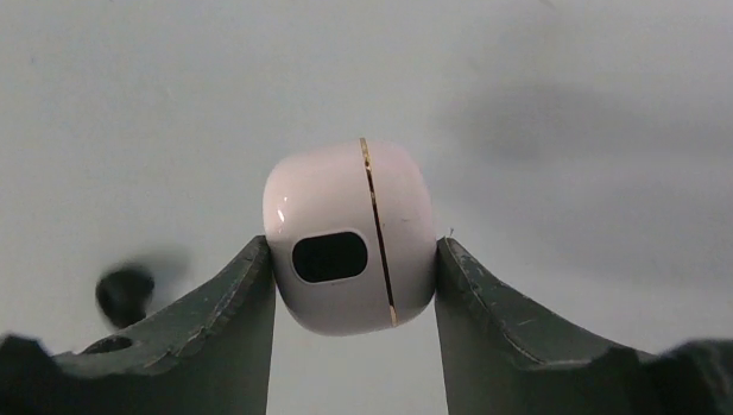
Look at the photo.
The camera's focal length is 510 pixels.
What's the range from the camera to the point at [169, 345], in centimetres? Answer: 7.3 cm
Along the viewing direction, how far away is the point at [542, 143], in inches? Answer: 8.0 in
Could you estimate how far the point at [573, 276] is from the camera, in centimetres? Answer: 21.9 cm
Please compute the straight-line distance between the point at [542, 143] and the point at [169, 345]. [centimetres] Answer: 17.0 cm
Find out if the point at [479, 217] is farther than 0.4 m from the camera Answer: no
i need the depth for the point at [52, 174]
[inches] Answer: 7.5 in
